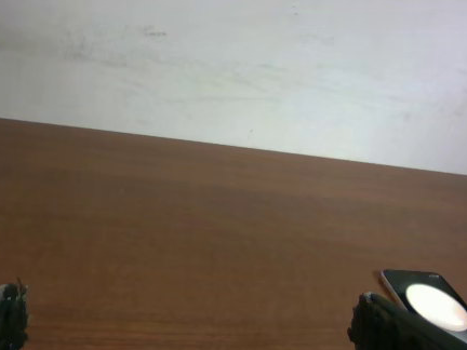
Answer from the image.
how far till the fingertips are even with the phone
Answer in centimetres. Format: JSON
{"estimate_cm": 20.6}
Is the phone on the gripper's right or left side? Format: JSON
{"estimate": "right"}
